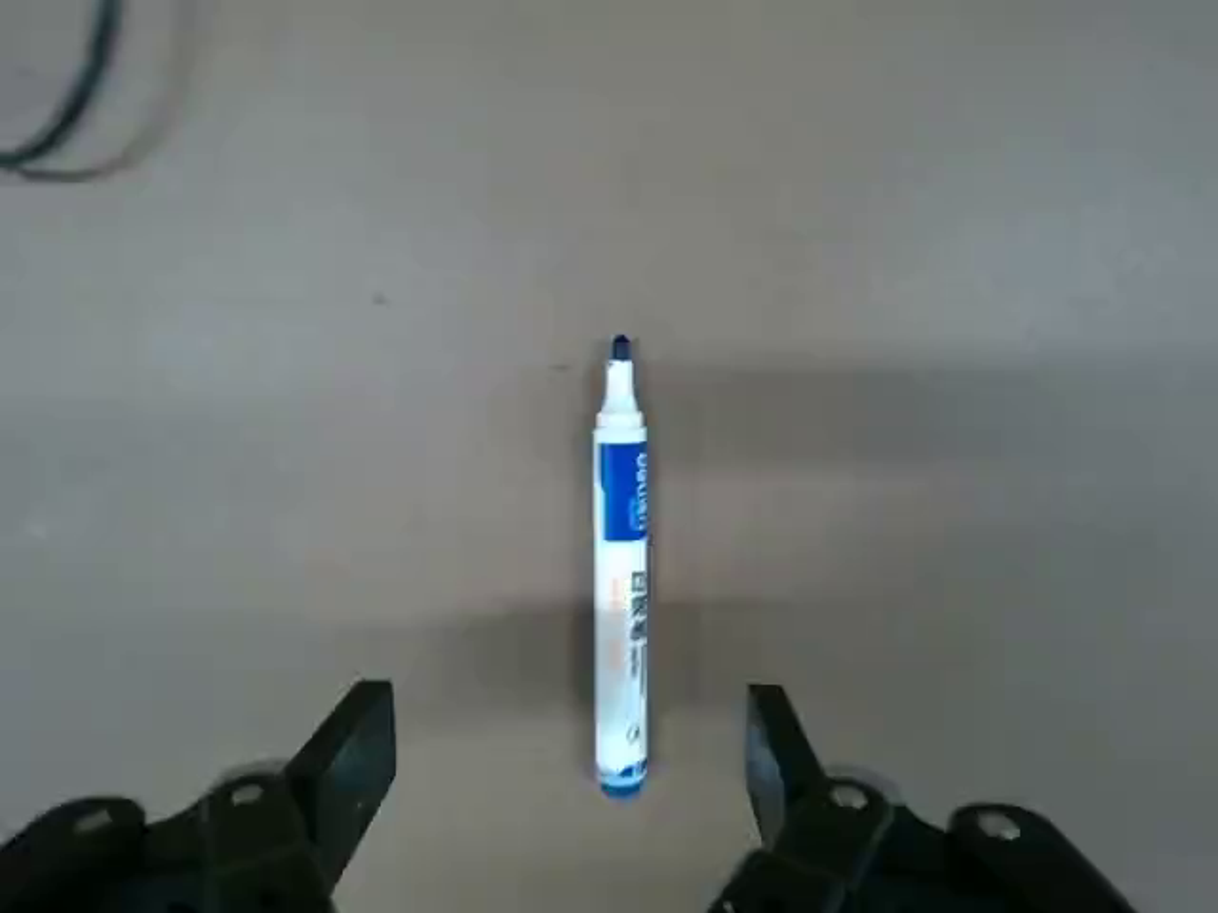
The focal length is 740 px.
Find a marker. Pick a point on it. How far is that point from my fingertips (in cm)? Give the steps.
Where the fingertips would meet: at (573, 706), depth ≈ 15.6 cm
Marker: at (619, 438), depth ≈ 20.7 cm
Ahead = object depth - fingertip depth = 20.7 - 15.6 = 5.1 cm
Right of the fingertips ≈ 1.0 cm
Down from the fingertips ≈ -5.9 cm
Total distance = √(ahead² + right² + down²) = √(5.1² + 1.0² + (-5.9)²) = 7.9 cm
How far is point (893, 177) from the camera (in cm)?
21.0
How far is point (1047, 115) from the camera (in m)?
0.208
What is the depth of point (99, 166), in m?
0.209
